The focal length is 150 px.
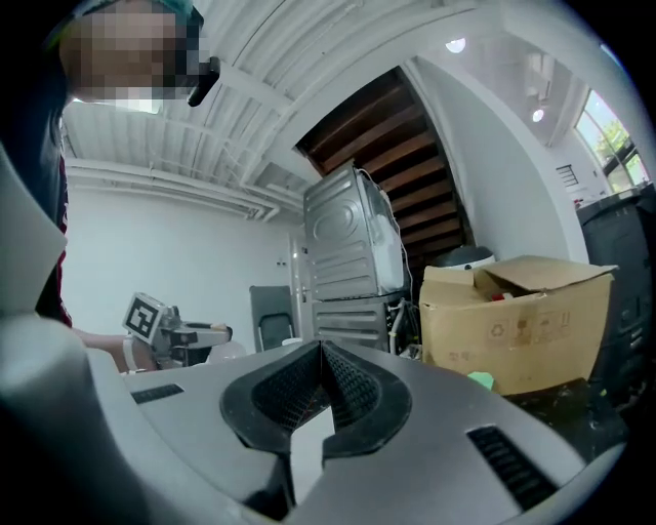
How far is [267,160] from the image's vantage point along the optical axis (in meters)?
1.443

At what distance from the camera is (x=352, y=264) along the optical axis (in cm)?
84.0

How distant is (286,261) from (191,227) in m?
1.511

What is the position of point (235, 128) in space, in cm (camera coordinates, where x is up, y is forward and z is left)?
(137.9, 116.2, 94.6)

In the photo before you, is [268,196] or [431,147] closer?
[431,147]

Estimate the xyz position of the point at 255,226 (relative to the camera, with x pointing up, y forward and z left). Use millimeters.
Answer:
(575, 2311, 1135)

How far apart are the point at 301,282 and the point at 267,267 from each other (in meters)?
0.673

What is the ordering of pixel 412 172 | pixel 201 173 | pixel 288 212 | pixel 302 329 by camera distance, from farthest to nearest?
1. pixel 288 212
2. pixel 302 329
3. pixel 201 173
4. pixel 412 172

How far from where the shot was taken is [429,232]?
1.791 meters

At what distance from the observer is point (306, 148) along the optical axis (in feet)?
4.894

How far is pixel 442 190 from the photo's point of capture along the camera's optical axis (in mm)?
1362

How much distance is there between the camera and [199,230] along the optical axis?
65.82 inches

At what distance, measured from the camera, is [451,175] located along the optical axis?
1.221 metres

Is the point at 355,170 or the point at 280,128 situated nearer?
the point at 355,170

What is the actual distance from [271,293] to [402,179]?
7.127 ft

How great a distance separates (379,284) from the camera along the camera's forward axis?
2.440ft

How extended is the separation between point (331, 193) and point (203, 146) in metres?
1.676

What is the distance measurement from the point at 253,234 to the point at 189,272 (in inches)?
42.30

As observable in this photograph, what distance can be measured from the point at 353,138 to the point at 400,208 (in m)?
0.935

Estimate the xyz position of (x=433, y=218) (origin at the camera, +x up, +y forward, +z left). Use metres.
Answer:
(0.521, 1.620, -1.278)

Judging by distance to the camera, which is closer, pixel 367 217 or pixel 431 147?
pixel 367 217

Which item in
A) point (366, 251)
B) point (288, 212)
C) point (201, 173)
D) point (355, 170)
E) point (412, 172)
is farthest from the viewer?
point (288, 212)

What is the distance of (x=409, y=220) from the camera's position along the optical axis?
1791 millimetres
